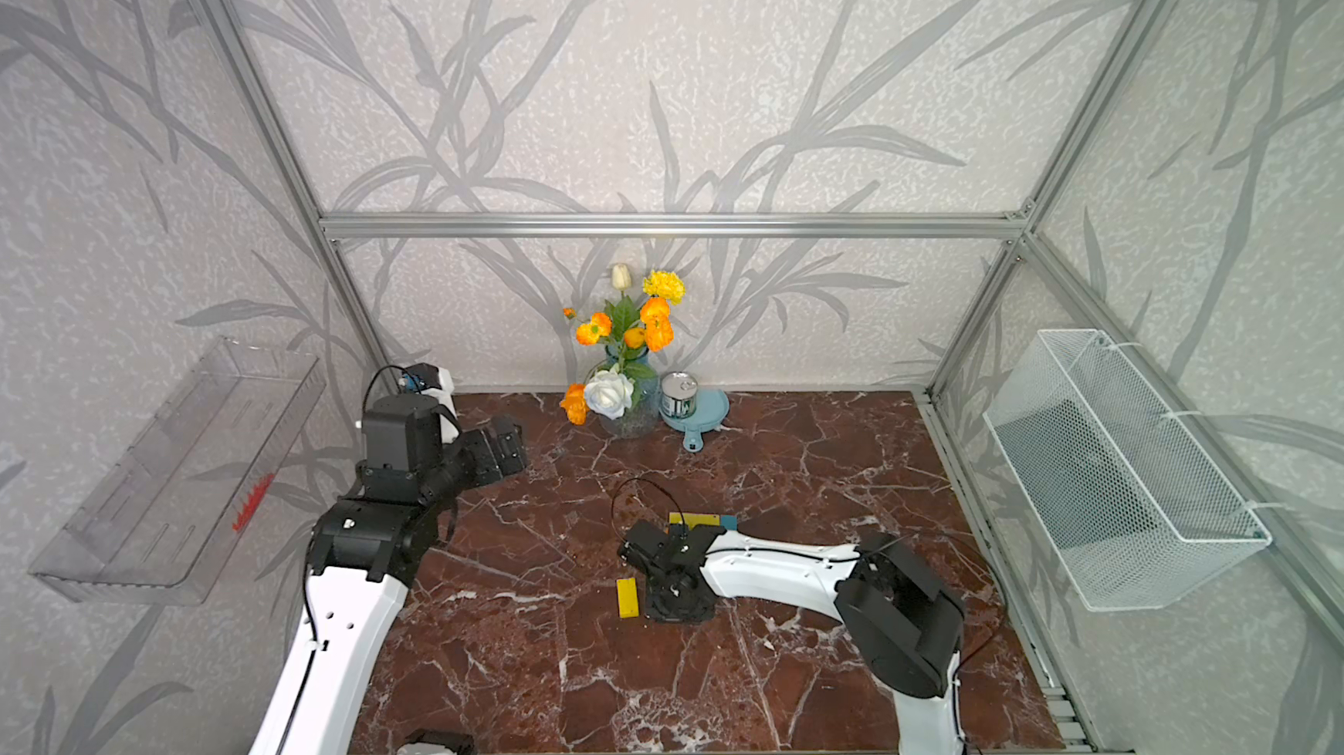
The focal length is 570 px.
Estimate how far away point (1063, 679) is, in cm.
89.1
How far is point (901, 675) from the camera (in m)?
0.508
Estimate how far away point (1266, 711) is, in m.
0.621
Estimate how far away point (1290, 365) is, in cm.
59.9
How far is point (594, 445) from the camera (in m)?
1.141
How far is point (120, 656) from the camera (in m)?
0.625
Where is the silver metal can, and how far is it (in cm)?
(678, 386), 116.3 cm
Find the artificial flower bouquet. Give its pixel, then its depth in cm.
(640, 319), 78.6 cm
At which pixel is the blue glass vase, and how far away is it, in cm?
(625, 362), 101.6 cm
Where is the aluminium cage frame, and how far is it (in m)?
(342, 227), 0.951 m
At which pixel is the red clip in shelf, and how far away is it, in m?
(254, 500), 0.668 m
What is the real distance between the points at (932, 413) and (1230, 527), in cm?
63.5
